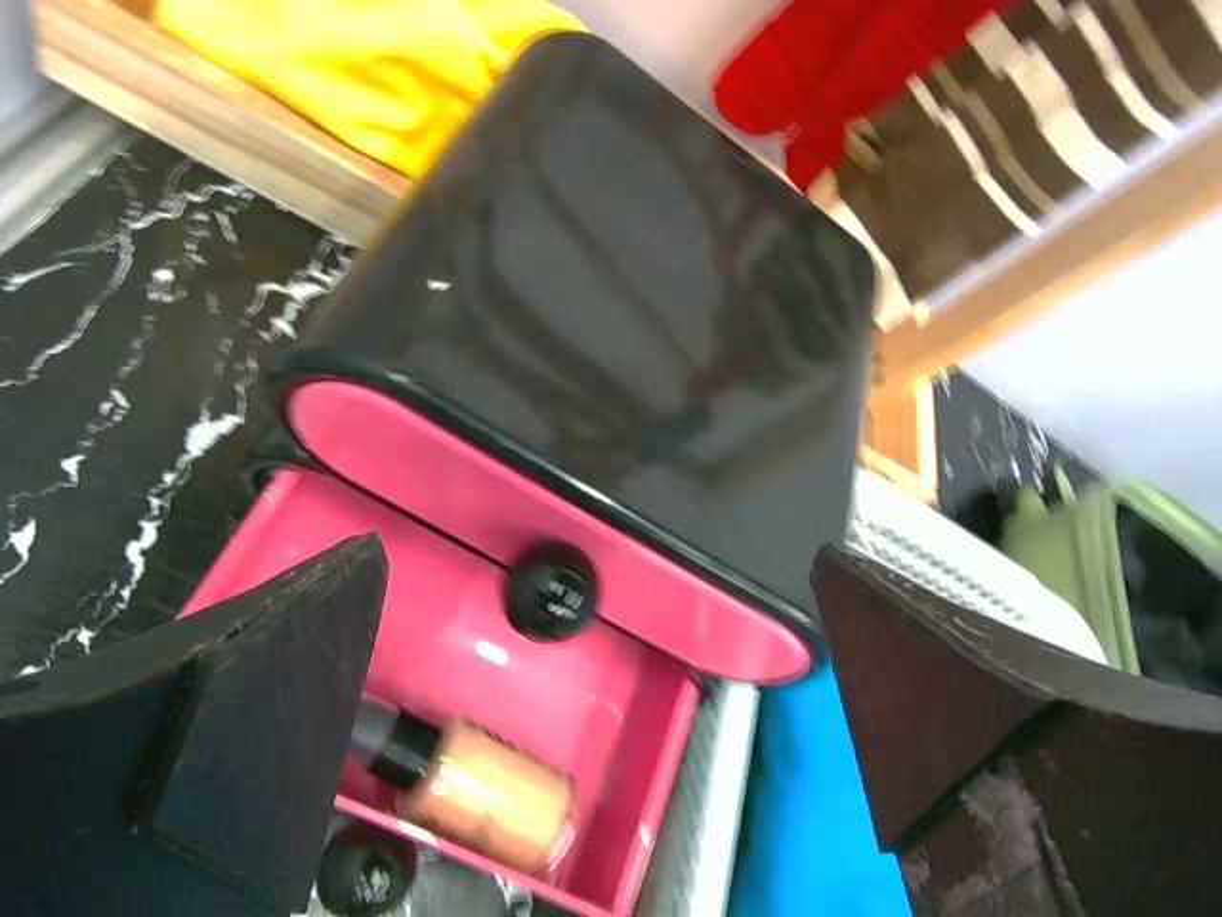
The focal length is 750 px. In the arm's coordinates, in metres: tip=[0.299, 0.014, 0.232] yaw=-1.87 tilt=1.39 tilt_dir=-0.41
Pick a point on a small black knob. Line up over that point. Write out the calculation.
Small black knob: at (548, 587)
Spot straight below the gripper: (400, 693)
Error right in the picture ~ 0.017 m
Error up in the picture ~ 0.018 m
Picture right, in the arm's axes = (cos(yaw), sin(yaw)) = (cos(-1.87), sin(-1.87)) = (-0.295, -0.956)
Picture up, in the arm's axes = (-sin(yaw), cos(yaw)) = (0.956, -0.295)
Move = error right * picture right + error up * picture up = 0.017 * (-0.295, -0.956) + 0.018 * (0.956, -0.295) = (0.012, -0.022) m
New position = tip + move = (0.299, 0.014) + (0.012, -0.022) = (0.311, -0.008) m
Distance to move = sqrt(0.012**2 + (-0.022)**2) = 0.025 m
Already lined up (within 0.02 m)? 0.025 >= 0.02, so no
